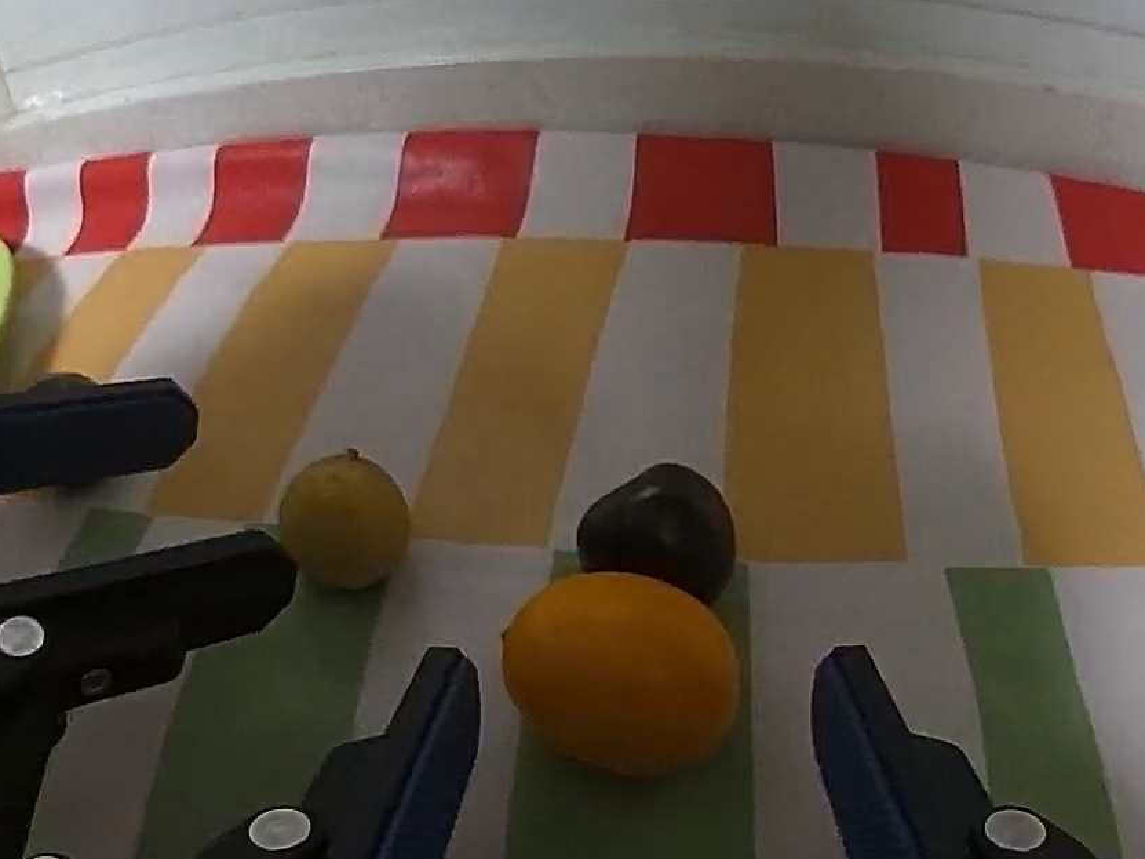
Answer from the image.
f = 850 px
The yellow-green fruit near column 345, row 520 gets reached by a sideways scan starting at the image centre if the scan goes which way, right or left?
left

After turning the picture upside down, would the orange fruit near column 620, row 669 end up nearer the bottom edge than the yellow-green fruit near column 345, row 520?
no

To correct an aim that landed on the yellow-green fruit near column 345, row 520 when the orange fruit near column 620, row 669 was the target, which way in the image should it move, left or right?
right

